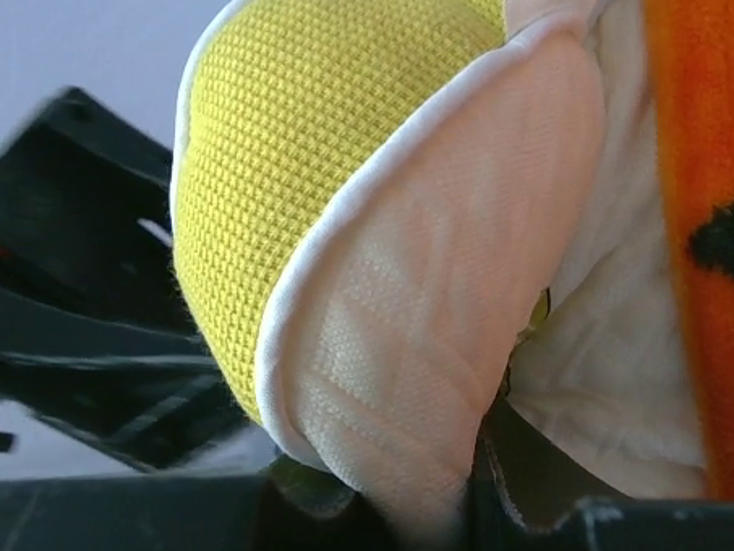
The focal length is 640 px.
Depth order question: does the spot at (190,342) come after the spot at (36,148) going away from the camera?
nope
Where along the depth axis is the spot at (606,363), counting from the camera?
4.6 in
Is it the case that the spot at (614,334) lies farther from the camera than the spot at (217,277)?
yep
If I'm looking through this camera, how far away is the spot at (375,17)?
3.3 in
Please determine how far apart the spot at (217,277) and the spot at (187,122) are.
0.9 in
